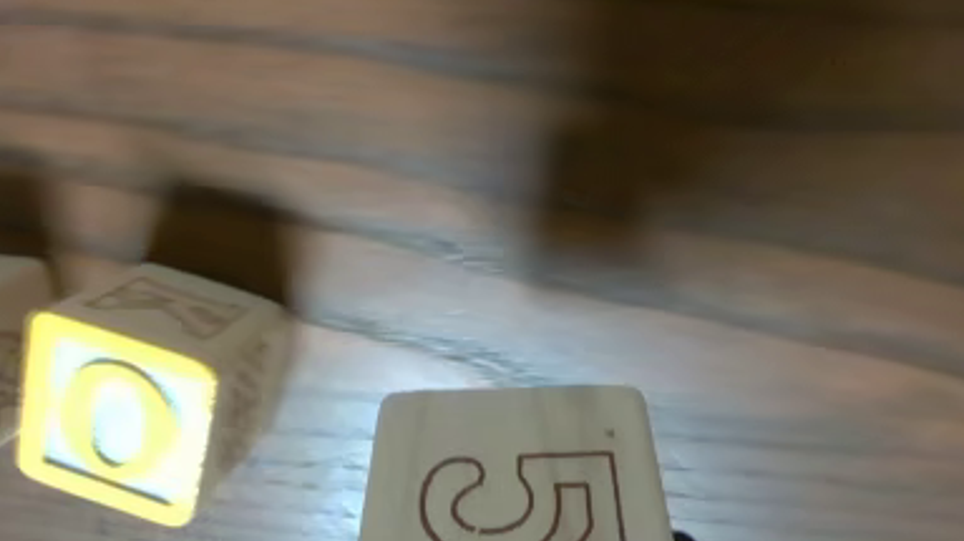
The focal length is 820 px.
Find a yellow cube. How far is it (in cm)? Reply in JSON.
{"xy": [154, 366], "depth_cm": 12.1}
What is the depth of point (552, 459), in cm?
9.3
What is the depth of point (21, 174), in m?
0.147
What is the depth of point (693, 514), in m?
0.149
